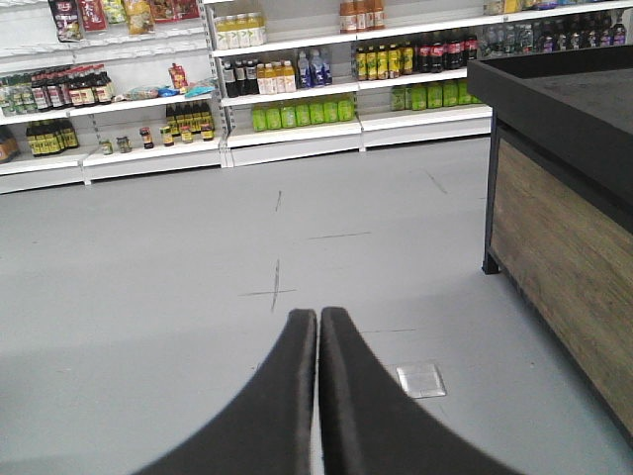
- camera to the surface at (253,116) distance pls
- I'd estimate 335.4 centimetres.
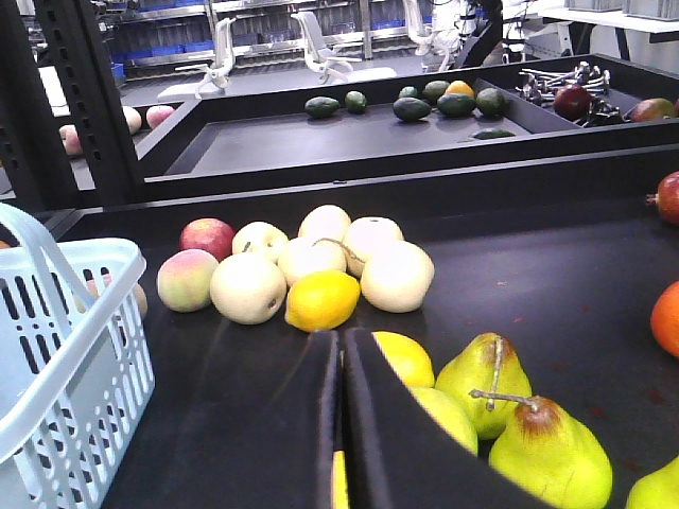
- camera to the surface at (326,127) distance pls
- I'd estimate 140.3 centimetres.
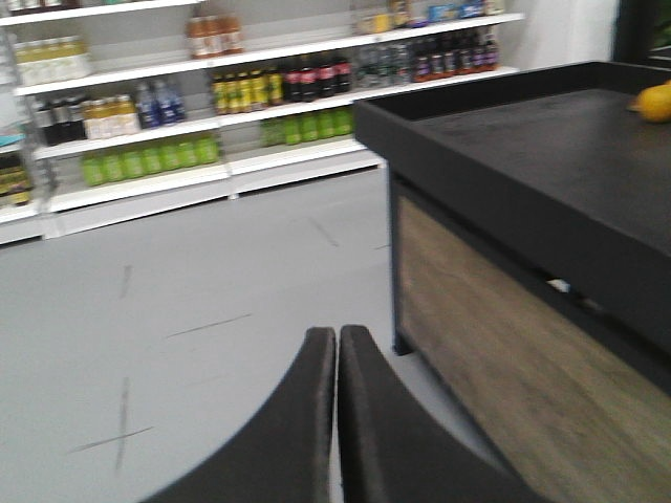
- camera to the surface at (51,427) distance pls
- I'd estimate 145.1 centimetres.
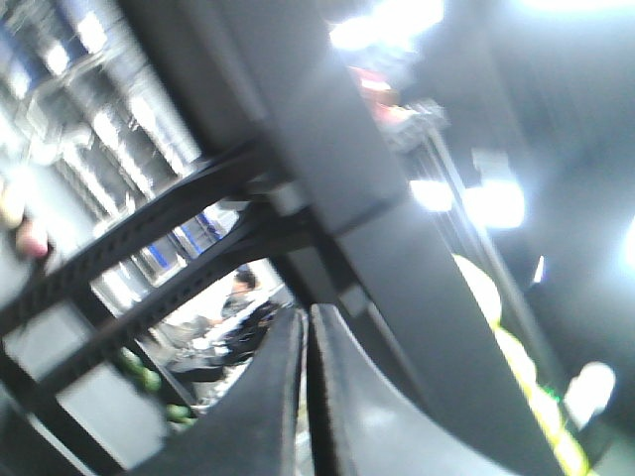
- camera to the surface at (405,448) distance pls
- I'd estimate 6.3 centimetres.
